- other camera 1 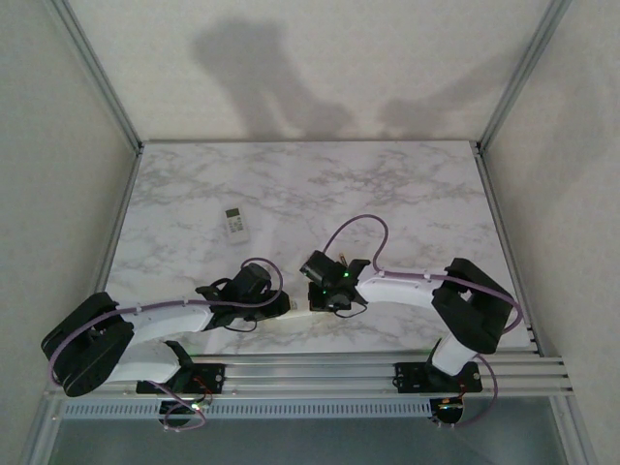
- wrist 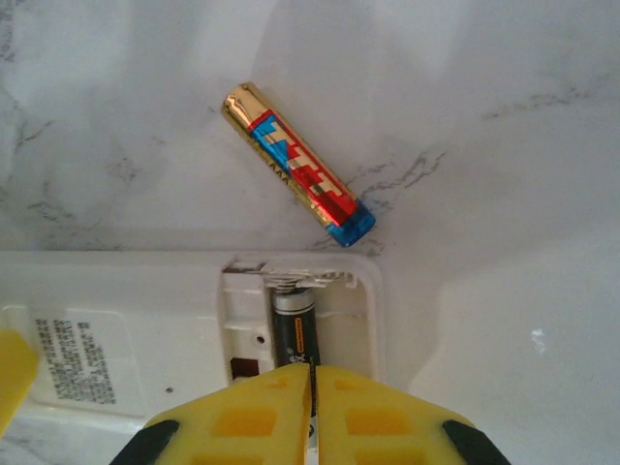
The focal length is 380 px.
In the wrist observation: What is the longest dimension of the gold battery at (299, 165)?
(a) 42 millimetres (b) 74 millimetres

a

